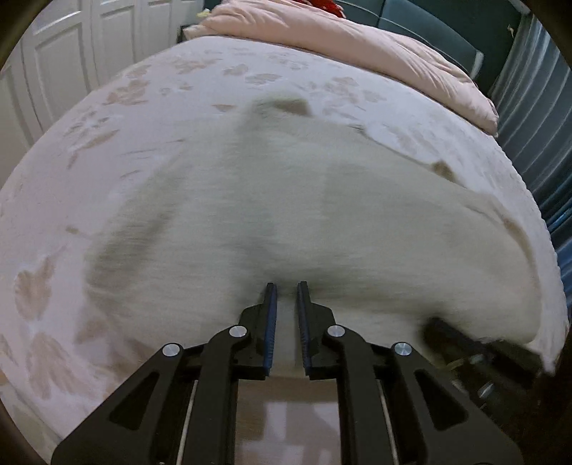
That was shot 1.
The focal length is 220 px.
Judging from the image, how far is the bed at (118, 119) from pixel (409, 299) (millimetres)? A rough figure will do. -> Approximately 374 mm.
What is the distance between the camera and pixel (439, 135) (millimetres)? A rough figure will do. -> Depth: 398 mm.
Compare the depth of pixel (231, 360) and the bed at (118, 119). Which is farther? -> The bed at (118, 119), I'd say.
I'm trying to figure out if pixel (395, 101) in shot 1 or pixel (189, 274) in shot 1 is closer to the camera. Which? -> Pixel (189, 274) in shot 1 is in front.
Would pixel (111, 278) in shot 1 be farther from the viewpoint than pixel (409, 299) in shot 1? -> Nope.
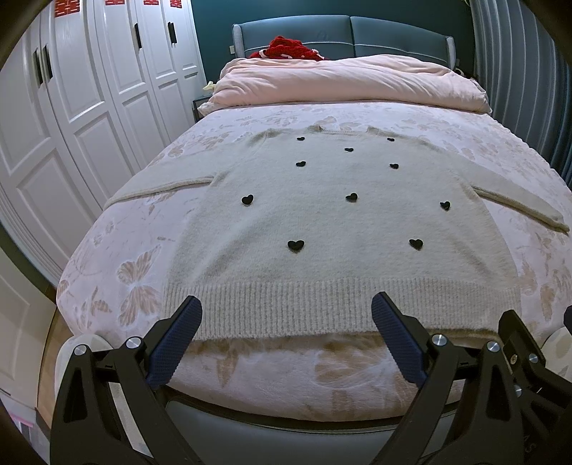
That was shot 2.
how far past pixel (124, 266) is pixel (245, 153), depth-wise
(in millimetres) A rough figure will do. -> It's 208 mm farther away.
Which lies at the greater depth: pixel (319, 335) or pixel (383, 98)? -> It would be pixel (383, 98).
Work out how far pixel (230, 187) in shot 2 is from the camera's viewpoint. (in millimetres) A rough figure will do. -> Somewhere near 382 mm.
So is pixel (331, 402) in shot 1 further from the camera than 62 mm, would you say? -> Yep.
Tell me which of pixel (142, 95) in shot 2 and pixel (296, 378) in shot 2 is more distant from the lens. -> The farther one is pixel (142, 95) in shot 2.
